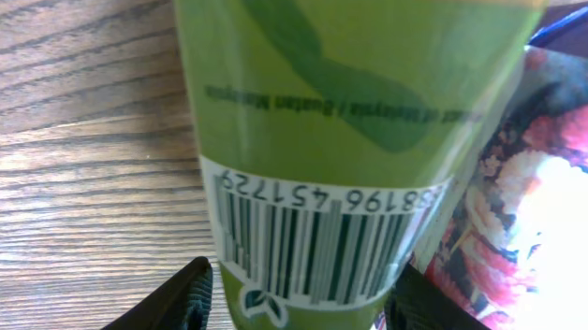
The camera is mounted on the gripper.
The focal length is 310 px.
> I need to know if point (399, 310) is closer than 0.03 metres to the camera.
No
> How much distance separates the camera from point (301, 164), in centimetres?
Estimated at 6.2 centimetres.
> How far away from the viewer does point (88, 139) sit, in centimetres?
That's 10.4 centimetres.
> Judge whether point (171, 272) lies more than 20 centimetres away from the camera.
No
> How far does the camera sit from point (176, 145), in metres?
Looks like 0.105 metres.
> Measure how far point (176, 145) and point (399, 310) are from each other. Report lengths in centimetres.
Looks like 8.4 centimetres.
